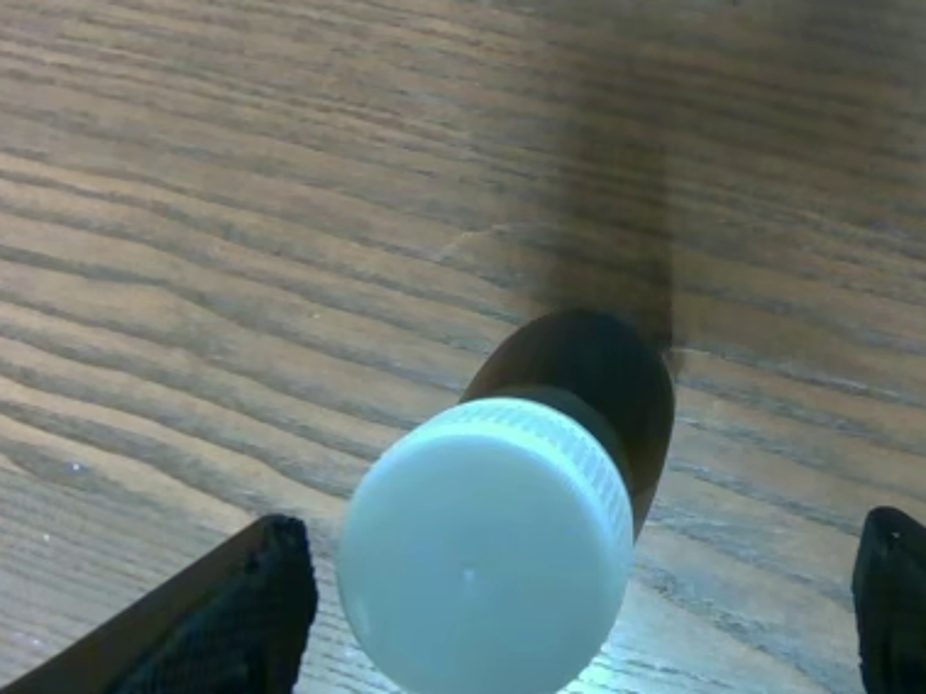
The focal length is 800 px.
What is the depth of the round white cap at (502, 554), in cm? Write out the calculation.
Real size ≈ 2.9 cm
Endpoints: (338, 554), (631, 554)
Size in pixels = 631 - 338 = 293 px
Distance = focal length × real size / size in pixels = 800 × 2.9 / 293 = 7.9 cm
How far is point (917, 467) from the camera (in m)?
0.179
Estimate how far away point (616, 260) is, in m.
0.191
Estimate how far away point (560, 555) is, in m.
0.077
